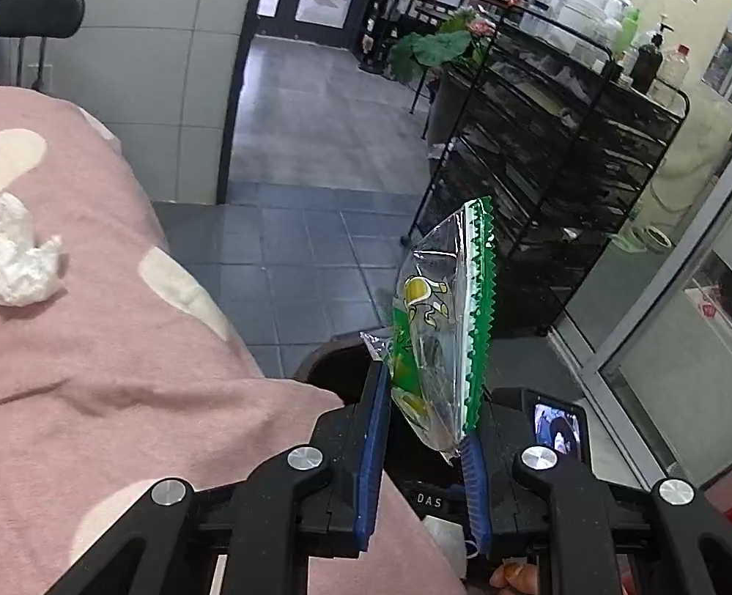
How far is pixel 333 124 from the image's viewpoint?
8.168ft

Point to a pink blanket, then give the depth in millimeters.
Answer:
(79,355), 173 millimeters

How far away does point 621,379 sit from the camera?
1.175 metres

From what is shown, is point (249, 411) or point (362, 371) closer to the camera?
point (249, 411)

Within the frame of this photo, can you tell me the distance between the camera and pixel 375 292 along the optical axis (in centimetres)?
134.1

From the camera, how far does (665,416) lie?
103.0 centimetres

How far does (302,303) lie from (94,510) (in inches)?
43.70

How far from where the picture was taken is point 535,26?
3.164 ft

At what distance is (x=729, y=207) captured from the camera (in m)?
0.797

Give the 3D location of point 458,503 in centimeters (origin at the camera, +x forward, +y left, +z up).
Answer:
(27.1, -5.7, -13.7)

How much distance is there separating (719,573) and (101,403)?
200 mm

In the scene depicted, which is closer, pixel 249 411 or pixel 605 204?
pixel 249 411

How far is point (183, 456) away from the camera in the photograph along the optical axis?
0.155m

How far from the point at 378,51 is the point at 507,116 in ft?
10.215

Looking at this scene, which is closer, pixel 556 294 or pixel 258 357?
pixel 258 357

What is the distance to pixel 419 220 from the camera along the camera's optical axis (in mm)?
1505

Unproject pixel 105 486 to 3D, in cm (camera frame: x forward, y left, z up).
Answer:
(13.6, 9.8, -7.1)

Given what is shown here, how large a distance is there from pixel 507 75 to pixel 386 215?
2.392 feet

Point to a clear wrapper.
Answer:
(440,324)
